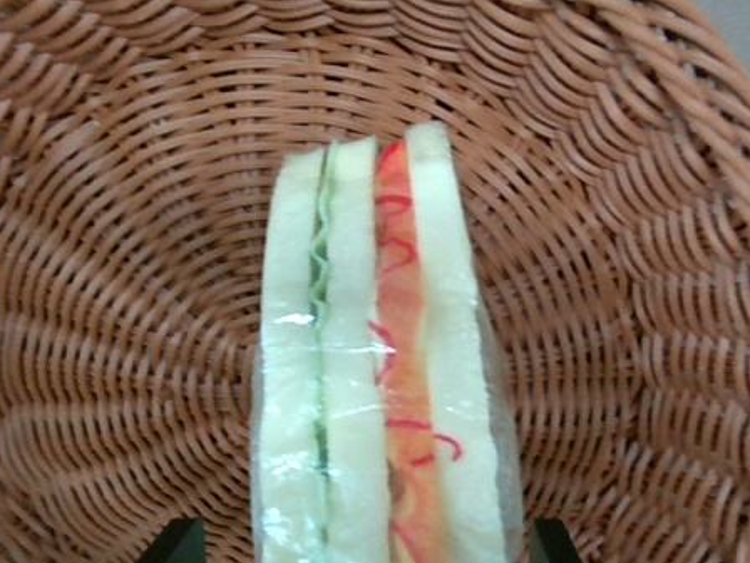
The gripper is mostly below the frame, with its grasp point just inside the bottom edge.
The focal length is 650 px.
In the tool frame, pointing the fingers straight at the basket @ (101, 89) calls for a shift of 8.2 centimeters to the left and 11.7 centimeters up.
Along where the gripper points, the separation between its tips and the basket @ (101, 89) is 4.8 centimeters.
